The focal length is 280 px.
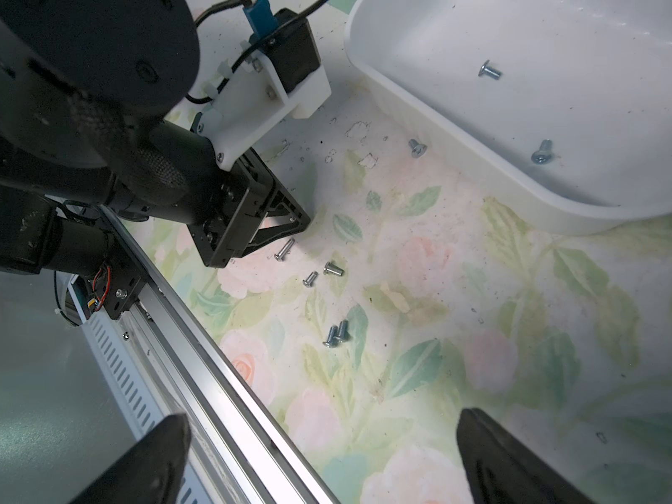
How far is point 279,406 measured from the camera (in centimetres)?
25.0

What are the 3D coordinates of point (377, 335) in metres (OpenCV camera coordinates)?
(0.033, 0.064, 0.235)

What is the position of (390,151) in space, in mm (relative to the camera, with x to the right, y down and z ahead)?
(50, -86, 270)

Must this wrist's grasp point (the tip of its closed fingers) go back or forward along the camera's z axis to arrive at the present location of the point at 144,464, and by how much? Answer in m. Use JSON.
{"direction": "back", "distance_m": 0.027}

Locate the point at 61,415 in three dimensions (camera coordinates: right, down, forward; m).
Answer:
(-0.369, 0.204, 0.345)

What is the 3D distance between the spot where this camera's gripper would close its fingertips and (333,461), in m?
0.167

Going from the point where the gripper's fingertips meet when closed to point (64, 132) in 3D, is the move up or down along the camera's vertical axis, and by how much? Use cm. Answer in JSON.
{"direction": "up", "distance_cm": 9.4}

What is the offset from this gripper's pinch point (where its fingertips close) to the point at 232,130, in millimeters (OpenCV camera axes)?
(-57, -122, 77)

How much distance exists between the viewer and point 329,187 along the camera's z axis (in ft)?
0.927

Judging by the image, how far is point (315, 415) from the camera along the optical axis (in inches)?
9.35

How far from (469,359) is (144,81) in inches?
9.28

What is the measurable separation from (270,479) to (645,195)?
13.30 inches

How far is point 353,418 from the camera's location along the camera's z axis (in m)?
0.227

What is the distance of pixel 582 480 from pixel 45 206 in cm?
51.4

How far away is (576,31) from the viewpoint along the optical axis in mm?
237

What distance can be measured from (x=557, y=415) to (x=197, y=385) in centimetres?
30.4

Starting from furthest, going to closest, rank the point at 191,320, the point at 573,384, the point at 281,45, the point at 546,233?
the point at 191,320, the point at 546,233, the point at 573,384, the point at 281,45

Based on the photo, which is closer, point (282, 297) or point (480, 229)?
point (480, 229)

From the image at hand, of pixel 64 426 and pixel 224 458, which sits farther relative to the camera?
pixel 64 426

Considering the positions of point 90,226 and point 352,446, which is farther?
point 90,226

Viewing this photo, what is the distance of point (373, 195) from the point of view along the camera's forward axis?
265 millimetres

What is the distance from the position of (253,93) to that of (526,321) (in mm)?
228

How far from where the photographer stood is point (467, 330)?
0.215 m

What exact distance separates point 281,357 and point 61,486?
0.344m

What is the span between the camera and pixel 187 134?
0.537 ft

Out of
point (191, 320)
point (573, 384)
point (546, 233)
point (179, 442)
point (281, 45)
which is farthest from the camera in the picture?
point (191, 320)

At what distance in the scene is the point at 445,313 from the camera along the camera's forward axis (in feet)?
0.730
